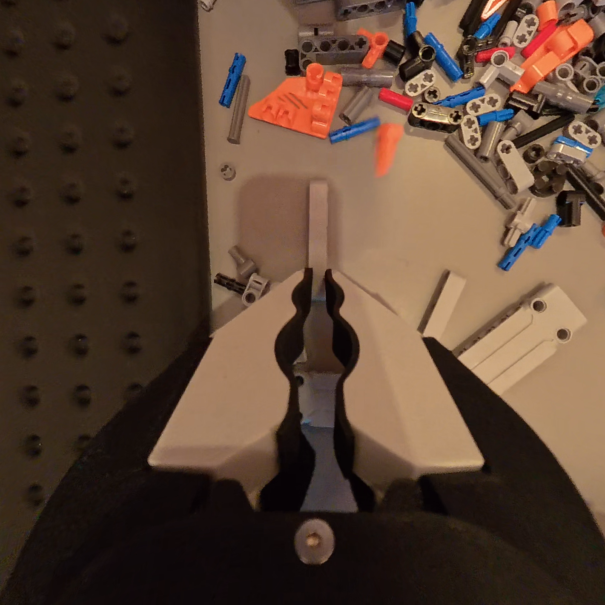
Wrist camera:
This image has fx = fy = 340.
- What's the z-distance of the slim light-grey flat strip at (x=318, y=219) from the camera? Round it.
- It's about 16 cm away.
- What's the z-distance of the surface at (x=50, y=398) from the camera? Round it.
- It's about 15 cm away.
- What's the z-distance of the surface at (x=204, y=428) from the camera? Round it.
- It's about 7 cm away.
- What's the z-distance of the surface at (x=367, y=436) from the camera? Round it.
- It's about 7 cm away.
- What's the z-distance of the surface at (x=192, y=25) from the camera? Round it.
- It's about 16 cm away.
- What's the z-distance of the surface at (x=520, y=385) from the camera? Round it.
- It's about 15 cm away.
